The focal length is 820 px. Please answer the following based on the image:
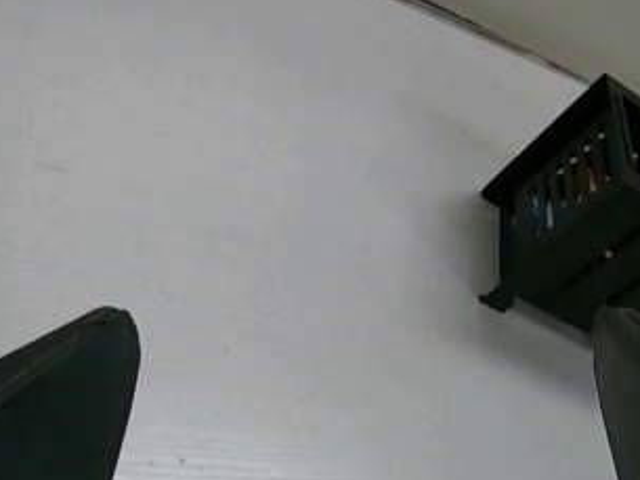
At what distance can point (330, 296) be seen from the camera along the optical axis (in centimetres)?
45.6

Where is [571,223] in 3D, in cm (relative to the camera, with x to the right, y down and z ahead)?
(14.7, -1.0, 46.7)

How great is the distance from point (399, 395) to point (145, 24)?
0.269 meters

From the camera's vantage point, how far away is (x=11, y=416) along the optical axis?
0.105 meters

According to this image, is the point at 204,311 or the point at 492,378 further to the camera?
the point at 492,378

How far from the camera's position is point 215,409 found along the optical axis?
0.378m

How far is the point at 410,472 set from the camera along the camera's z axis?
1.359 feet

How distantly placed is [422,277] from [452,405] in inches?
3.39

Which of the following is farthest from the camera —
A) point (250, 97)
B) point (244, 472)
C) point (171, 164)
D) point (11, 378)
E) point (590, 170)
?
point (250, 97)

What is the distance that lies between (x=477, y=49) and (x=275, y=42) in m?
0.231

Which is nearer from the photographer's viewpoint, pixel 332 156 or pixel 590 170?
pixel 590 170

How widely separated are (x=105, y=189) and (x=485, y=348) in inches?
9.42

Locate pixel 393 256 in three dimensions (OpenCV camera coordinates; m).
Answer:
(0.046, 0.010, 0.501)

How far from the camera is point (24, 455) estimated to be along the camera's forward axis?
10.8 cm

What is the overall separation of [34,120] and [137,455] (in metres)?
0.179

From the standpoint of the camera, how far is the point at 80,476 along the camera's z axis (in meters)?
0.127

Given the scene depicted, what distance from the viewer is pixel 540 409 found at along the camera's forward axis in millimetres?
489

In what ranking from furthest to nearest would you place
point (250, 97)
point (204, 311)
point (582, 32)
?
point (582, 32)
point (250, 97)
point (204, 311)

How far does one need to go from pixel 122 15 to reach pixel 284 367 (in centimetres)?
23.8

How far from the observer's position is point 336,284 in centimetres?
46.3

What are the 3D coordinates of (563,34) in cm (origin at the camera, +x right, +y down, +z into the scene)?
(24.4, -20.6, 80.1)

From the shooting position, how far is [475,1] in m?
0.755

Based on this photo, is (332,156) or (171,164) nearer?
(171,164)
